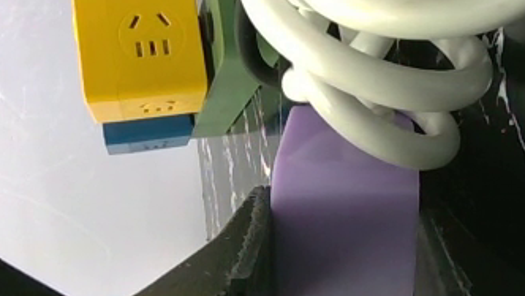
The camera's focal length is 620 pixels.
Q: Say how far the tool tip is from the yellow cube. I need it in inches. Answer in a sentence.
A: It measures 7.8 inches.
